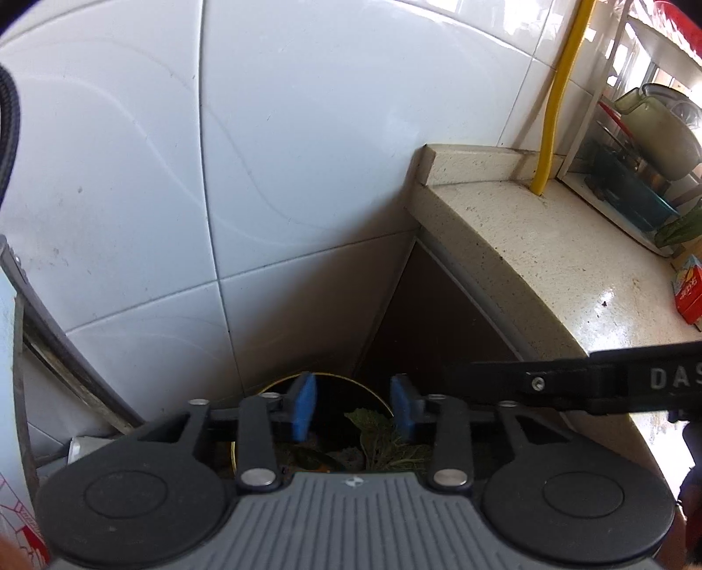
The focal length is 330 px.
Of the yellow pipe at 553,110 and the surface at 595,121, the one sitting further away is the surface at 595,121.
In the depth comparison of the surface at 450,81 and the surface at 599,220, the closer one is the surface at 450,81.
The depth of the surface at 176,83 is 14 centimeters.
From the look of it, the surface at 109,114 is 12 centimeters from the camera.
The real-world distance between the yellow pipe at 553,110 and the surface at 595,121 is approximately 15 centimeters.
The range from the camera to the surface at 410,84 is 22 centimeters.
